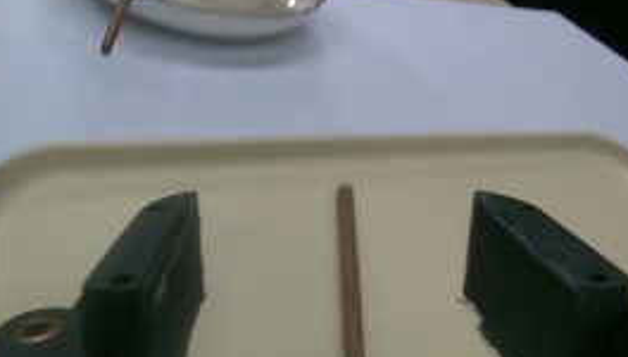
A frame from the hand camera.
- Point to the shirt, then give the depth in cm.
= shirt not visible
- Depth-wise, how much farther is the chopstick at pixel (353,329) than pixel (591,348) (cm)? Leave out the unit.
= 11.3
